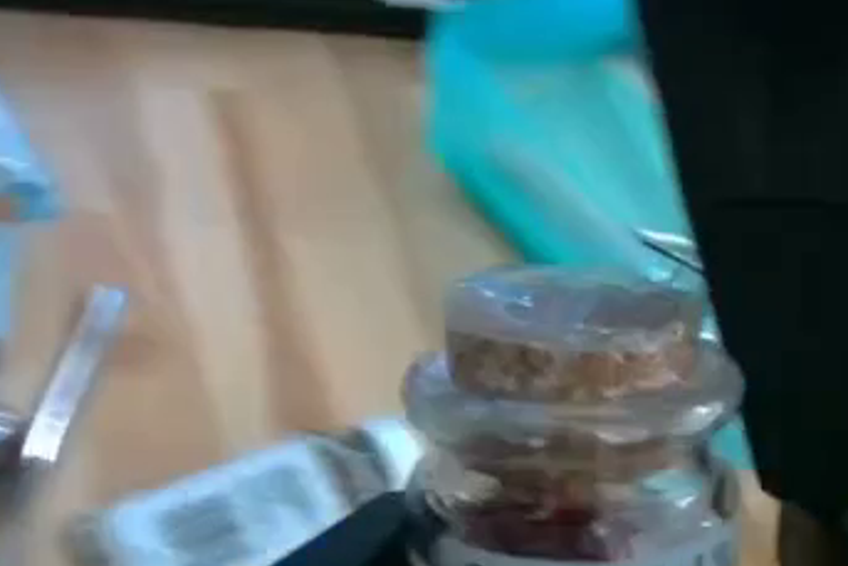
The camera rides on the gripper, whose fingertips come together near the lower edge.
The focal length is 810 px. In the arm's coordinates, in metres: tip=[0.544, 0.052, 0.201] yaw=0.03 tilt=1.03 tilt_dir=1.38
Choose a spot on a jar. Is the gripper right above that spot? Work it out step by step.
Jar: pixel (574, 396)
Spot straight below the gripper: (619, 532)
Offset right in the picture ≈ -0.017 m
Offset up in the picture ≈ 0.001 m
Picture right, in the arm's axes = (cos(yaw), sin(yaw)) = (cos(0.03), sin(0.03)) = (1.000, 0.030)
Picture up, in the arm's axes = (-sin(yaw), cos(yaw)) = (-0.030, 1.000)
Move = offset right · picture right + offset up · picture up = -0.017 · (1.000, 0.030) + 0.001 · (-0.030, 1.000) = (-0.017, 0.000) m
New position = tip + move = (0.544, 0.052) + (-0.017, 0.000) = (0.527, 0.052) m
Distance to move = √((-0.017)² + 0.000²) = 0.017 m
Lined up (within 0.02 m)? 0.017 < 0.02, so yes
